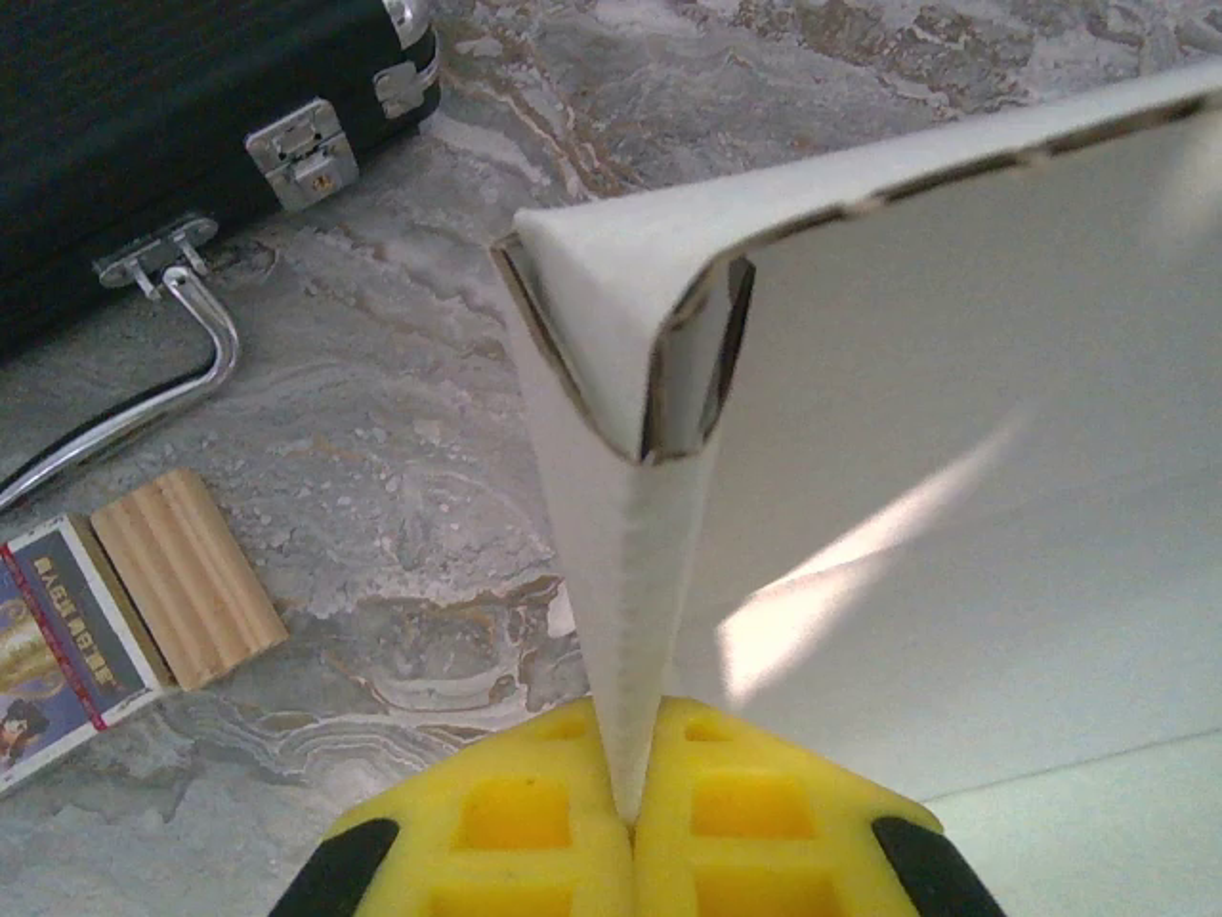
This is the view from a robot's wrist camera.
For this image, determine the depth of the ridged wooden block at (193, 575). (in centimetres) 21.7 centimetres or so.
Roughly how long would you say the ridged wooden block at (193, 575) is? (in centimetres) About 5.9 centimetres.
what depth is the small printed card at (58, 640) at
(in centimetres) That's 20.7 centimetres.
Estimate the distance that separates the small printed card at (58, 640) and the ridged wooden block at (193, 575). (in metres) I get 0.038 metres.
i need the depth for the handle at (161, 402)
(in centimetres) Looks like 23.0 centimetres.
